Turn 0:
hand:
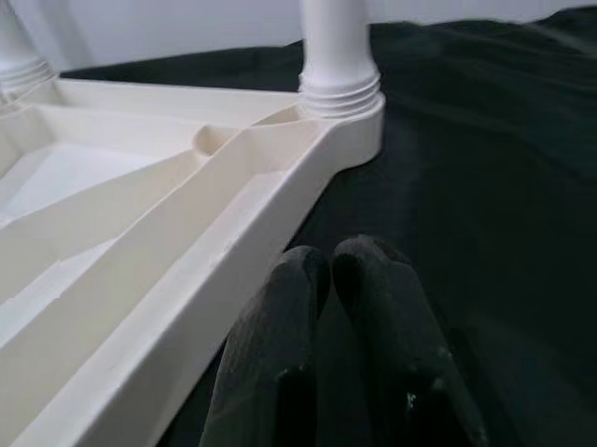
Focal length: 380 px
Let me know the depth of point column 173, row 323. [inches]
~5.1 inches
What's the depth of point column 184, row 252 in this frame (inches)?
~7.8 inches
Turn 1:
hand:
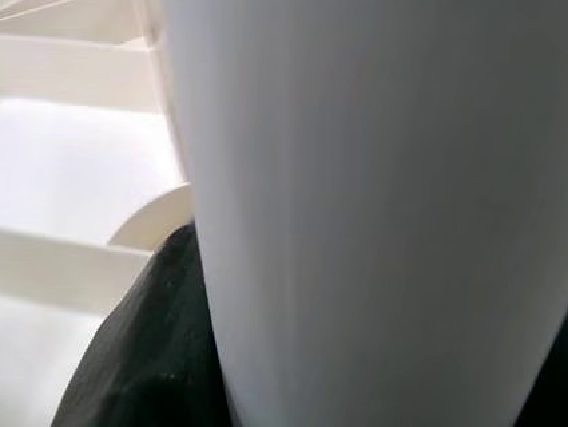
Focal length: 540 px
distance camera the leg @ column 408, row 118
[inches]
~1.9 inches
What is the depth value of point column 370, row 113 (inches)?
~1.9 inches
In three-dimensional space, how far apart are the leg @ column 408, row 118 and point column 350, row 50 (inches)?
~0.3 inches
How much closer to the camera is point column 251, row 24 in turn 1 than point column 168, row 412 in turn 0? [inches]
3.1 inches
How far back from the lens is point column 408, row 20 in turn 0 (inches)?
~13.9 inches
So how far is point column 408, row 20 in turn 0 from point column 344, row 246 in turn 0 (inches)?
~13.2 inches
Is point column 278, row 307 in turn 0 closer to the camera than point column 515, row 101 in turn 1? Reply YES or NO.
NO
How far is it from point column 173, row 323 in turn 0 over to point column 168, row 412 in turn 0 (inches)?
~1.2 inches
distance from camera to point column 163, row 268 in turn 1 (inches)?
~2.7 inches
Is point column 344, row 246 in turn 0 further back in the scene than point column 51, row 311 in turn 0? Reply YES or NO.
NO
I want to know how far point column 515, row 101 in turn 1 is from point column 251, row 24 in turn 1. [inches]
~1.0 inches
